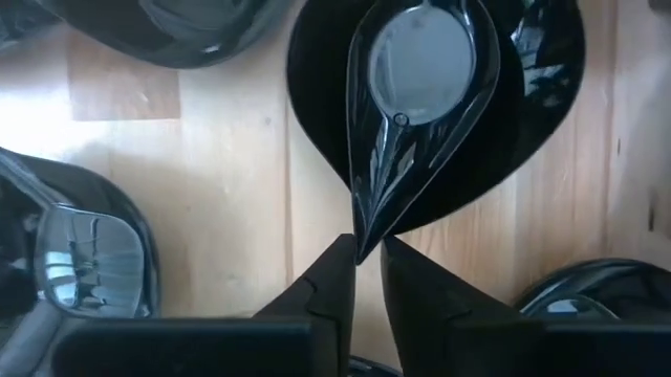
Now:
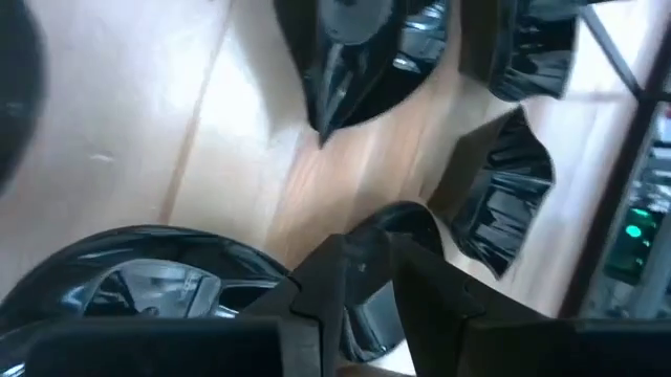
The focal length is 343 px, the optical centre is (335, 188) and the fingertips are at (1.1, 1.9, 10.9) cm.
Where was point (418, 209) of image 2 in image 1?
[624, 269]
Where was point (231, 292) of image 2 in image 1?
out of view
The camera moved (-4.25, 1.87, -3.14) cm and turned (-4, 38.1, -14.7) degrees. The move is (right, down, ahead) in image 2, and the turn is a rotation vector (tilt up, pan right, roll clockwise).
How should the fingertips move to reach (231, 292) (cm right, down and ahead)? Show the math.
Same point in image 1: out of view, so can't triangulate
Depth by eye ≈ 13.4 cm
Right of the camera = (x − centre x) × depth ÷ focal length = (231 − 335) × 13.4 ÷ 343 = -4.1 cm
Down from the camera = (y − centre y) × depth ÷ focal length = (292 − 188) × 13.4 ÷ 343 = 4.1 cm
From the fingertips = (right, down, depth) − fingertips = (-4.1, 4.1, 13.4) − (1.1, 1.9, 10.9) = (-5.2, 2.2, 2.5) cm
Between the fingers? no
